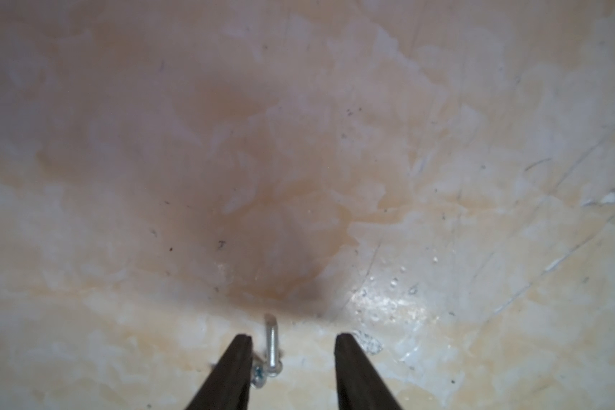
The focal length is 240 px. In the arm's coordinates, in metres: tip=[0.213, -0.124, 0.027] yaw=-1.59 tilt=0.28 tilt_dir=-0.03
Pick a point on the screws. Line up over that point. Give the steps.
Screws: at (272, 348)
Spot straight below the gripper: (290, 314)
Offset right in the picture ≈ -0.010 m
Offset up in the picture ≈ -0.017 m
Picture right, in the arm's axes = (cos(yaw), sin(yaw)) = (cos(-1.59), sin(-1.59)) = (-0.019, -1.000)
Picture up, in the arm's axes = (-sin(yaw), cos(yaw)) = (1.000, -0.019)
Move = offset right * picture right + offset up * picture up = -0.010 * (-0.019, -1.000) + (-0.017) * (1.000, -0.019) = (-0.017, 0.010) m
Target = tip + move = (0.213, -0.124) + (-0.017, 0.010) = (0.196, -0.114) m
Length of the move = sqrt((-0.017)^2 + 0.010^2) = 0.01972 m
Already lined up (within 0.02 m)? 0.01972 < 0.02, so yes
